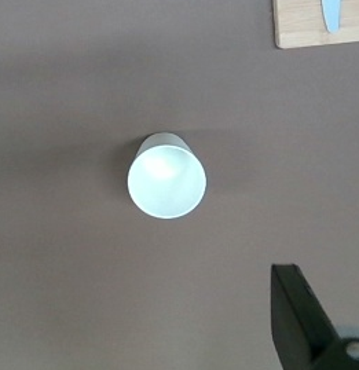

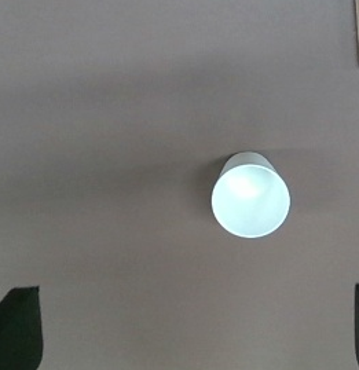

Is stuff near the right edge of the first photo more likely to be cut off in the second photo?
yes
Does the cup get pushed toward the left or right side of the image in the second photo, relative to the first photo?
right
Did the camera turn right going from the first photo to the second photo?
no
